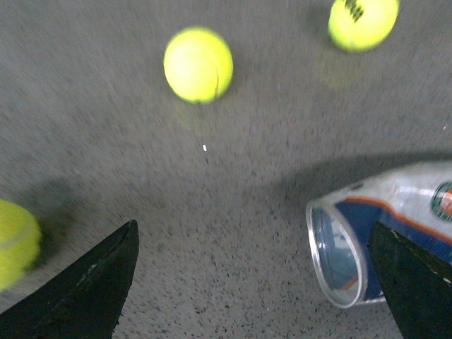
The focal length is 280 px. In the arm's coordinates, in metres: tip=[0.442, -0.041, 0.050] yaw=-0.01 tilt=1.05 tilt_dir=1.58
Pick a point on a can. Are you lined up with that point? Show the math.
Can: pixel (408, 198)
Spot straight below the gripper: (238, 290)
Gap right in the image ~ 0.120 m
Gap up in the image ~ 0.054 m
Image right, in the arm's axes = (cos(yaw), sin(yaw)) = (cos(-0.01), sin(-0.01)) = (1.000, -0.010)
Image up, in the arm's axes = (-sin(yaw), cos(yaw)) = (0.010, 1.000)
Move = gap right * image right + gap up * image up = 0.120 * (1.000, -0.010) + 0.054 * (0.010, 1.000) = (0.121, 0.053) m
New position = tip + move = (0.442, -0.041) + (0.121, 0.053) = (0.563, 0.012) m
Length of the move = sqrt(0.121**2 + 0.053**2) = 0.132 m
Lined up (within 0.02 m)? 0.132 >= 0.02, so no
